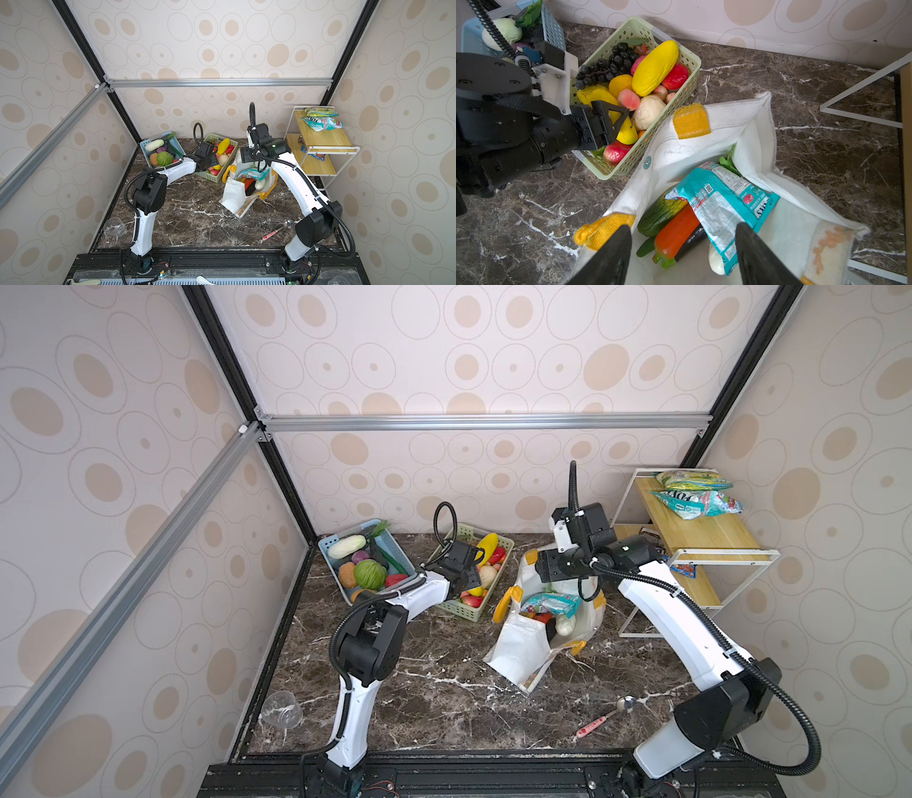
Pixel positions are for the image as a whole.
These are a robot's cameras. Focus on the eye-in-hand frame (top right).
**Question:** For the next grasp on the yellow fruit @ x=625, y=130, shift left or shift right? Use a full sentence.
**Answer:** To line up with the yellow fruit @ x=625, y=130, the gripper must shift left.

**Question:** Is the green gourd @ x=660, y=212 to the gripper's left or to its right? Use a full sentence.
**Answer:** Horizontally, the green gourd @ x=660, y=212 is offset from the gripper to the left.

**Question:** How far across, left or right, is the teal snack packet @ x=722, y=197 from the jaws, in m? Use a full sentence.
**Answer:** The off-center distance of the teal snack packet @ x=722, y=197 from the gripper centerline is 0.063 m to the right.

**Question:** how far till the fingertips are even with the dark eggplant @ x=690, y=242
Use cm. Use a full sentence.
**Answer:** The fingertips would draw even with the dark eggplant @ x=690, y=242 after a forward move of 12.2 cm.

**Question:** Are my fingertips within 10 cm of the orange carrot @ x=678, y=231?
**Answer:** no

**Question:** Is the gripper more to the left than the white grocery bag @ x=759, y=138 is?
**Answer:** yes

